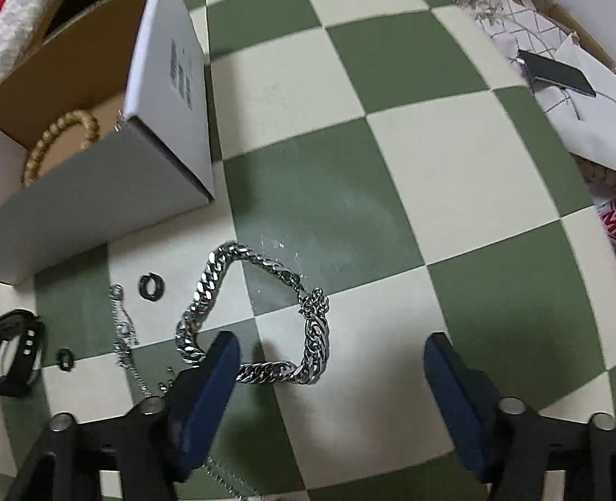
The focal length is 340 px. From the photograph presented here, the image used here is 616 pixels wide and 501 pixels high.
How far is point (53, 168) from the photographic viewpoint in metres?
0.10

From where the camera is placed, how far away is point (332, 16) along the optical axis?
0.19 meters

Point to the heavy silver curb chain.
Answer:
(251, 311)

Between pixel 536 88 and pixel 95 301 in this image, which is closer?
pixel 95 301

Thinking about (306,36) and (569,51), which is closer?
(306,36)

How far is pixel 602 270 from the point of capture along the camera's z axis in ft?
0.40

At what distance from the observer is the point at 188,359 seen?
0.459 feet

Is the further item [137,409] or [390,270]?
[390,270]

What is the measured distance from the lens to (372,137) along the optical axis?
0.516ft

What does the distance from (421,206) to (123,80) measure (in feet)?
0.69

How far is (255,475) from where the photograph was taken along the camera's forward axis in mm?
126

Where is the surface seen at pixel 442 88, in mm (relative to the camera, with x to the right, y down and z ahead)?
(72, -89, 159)

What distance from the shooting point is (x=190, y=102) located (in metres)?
0.15

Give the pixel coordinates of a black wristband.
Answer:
(11,352)

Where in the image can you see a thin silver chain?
(127, 344)

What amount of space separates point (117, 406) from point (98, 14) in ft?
0.72

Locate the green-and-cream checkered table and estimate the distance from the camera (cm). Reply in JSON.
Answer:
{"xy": [388, 184], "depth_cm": 15.0}

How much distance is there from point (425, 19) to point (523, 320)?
0.627 ft

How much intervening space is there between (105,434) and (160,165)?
9.6cm

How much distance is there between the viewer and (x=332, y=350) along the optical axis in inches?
5.33

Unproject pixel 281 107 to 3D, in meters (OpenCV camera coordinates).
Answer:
(-0.015, -0.076, 0.170)

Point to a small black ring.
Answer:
(150,286)
